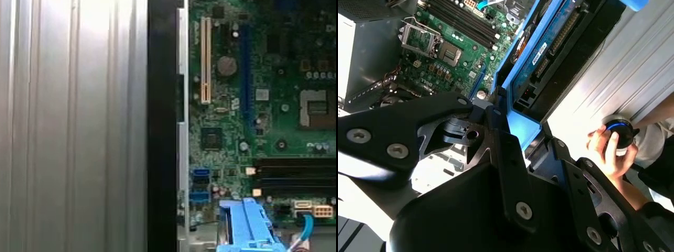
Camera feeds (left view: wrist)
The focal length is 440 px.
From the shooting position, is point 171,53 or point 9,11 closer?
point 171,53

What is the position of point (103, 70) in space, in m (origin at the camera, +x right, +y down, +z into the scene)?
(-0.066, -0.057, 0.458)

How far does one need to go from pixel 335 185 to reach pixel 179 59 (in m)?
0.24

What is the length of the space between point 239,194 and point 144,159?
10.3 centimetres

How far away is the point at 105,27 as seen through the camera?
0.46m

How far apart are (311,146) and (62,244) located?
272 mm

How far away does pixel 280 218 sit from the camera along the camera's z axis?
43.1 centimetres

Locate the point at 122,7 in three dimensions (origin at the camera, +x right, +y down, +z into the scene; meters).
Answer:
(-0.046, -0.124, 0.459)

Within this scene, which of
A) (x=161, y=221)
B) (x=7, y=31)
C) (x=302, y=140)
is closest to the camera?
(x=161, y=221)

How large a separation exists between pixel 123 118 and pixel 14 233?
159 millimetres

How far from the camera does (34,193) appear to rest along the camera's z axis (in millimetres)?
457

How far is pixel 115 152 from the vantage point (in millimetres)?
455

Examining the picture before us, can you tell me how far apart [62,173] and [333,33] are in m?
0.31

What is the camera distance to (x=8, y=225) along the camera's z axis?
45.6 cm

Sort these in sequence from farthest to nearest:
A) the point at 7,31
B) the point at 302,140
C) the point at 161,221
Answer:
the point at 7,31, the point at 302,140, the point at 161,221

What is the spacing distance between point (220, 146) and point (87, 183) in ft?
0.46

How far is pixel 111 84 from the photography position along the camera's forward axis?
18.01 inches

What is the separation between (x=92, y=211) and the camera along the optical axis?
0.45 meters

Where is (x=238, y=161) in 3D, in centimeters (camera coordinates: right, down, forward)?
(7.1, 3.5, 43.4)

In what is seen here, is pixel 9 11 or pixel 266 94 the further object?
pixel 9 11

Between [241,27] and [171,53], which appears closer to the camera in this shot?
[171,53]

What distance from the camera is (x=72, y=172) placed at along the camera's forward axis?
0.46 m

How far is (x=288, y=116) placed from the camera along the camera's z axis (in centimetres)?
43.4
